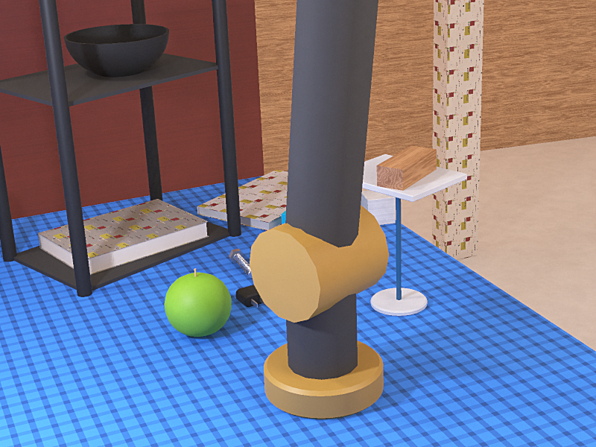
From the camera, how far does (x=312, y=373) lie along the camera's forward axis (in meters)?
1.11

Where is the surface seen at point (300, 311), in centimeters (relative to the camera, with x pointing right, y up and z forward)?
(0.3, -9.1, 106.1)

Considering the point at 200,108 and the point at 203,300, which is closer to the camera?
the point at 203,300

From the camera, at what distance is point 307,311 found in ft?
3.46

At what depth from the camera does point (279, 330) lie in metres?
1.30

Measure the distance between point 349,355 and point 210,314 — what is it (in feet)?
0.71

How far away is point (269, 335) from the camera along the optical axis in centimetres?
128.5

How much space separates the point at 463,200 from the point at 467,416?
2663 millimetres

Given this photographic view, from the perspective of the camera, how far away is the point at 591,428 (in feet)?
3.48

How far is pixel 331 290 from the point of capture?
3.435 ft

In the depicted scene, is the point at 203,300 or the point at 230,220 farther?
the point at 230,220

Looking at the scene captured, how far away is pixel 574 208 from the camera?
4226mm

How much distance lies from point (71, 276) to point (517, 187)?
3.30m

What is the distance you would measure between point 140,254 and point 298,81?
0.60 m

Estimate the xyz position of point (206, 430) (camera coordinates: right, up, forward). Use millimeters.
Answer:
(-97, -220, 1089)

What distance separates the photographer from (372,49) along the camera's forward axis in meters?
0.98

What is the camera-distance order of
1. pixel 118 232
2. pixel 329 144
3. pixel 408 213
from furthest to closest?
pixel 408 213, pixel 118 232, pixel 329 144
